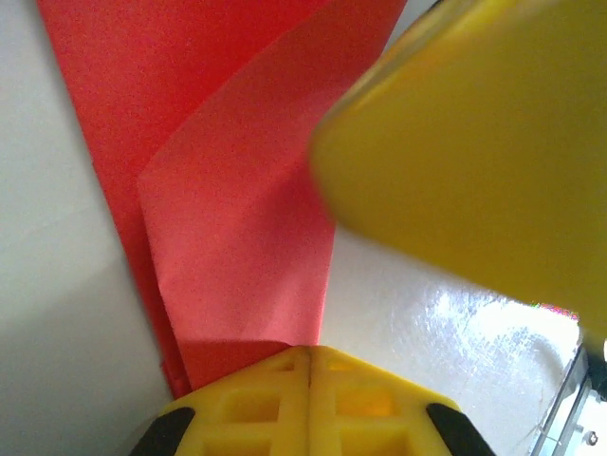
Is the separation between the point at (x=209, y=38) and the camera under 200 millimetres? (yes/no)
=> yes
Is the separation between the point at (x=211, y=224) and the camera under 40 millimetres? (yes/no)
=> no
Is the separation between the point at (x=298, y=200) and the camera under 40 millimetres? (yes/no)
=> no
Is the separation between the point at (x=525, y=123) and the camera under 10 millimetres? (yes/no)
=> no
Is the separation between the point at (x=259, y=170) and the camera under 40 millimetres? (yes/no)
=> no
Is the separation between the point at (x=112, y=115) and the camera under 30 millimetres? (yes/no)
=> no
